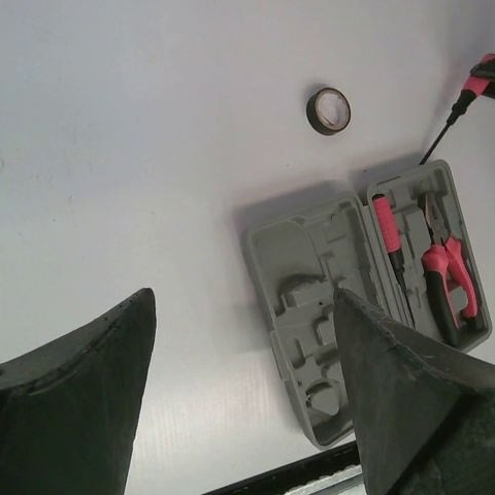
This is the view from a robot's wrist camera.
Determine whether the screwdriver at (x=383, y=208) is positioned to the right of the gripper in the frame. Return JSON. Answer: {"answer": true}
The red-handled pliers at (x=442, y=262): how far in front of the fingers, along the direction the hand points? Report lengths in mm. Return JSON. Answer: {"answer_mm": 164}
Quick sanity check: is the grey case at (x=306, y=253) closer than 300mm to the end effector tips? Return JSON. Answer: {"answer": true}
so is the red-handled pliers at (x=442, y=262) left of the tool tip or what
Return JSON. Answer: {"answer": false}
